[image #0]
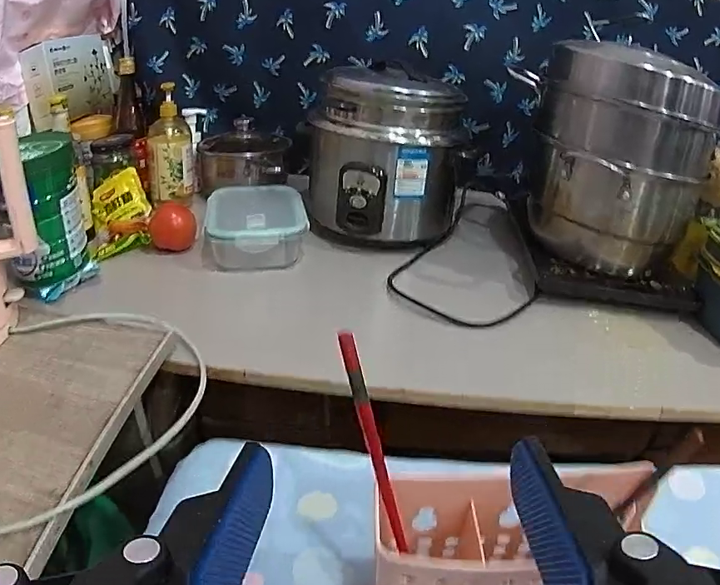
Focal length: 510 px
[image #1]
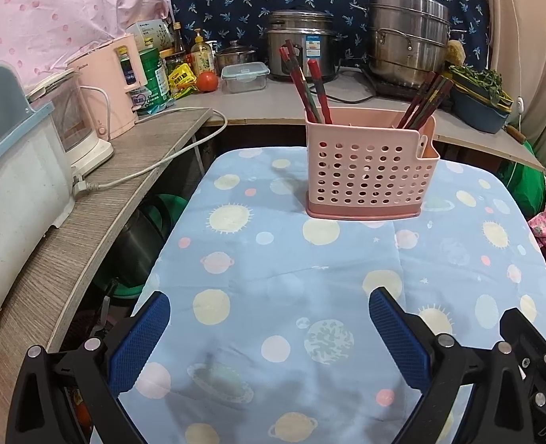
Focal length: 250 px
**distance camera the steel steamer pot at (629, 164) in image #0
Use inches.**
roughly 23.2 inches

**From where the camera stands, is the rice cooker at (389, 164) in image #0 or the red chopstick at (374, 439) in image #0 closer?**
the red chopstick

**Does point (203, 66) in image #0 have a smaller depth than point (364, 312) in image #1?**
no

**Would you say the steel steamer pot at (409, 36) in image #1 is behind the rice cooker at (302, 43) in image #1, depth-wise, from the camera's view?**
no

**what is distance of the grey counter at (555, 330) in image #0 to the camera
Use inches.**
roughly 25.2 inches

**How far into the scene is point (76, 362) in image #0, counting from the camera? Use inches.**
roughly 18.8 inches

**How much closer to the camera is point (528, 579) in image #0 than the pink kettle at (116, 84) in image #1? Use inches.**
7.3 inches

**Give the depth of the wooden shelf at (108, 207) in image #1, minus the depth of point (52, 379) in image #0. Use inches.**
-5.7 inches

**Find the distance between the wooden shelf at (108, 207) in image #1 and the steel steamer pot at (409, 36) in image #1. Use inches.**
roughly 32.4 inches

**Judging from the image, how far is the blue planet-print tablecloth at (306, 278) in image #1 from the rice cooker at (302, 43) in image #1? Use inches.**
roughly 27.9 inches

